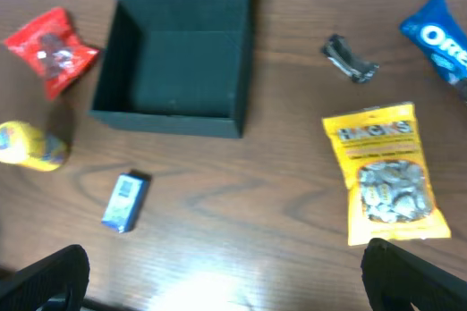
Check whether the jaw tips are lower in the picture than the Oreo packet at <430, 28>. Yes.
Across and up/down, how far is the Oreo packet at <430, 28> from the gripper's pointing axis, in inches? Right: 10.6 inches; up: 2.6 inches.
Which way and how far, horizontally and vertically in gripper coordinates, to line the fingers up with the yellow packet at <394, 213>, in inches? Right: 8.0 inches; down: 5.2 inches.
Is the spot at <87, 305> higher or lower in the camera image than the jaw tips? Lower.
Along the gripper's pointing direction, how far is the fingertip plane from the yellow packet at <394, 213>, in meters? Around 0.209 meters.
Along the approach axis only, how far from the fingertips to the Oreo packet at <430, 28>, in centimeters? Around 33.6 centimeters.
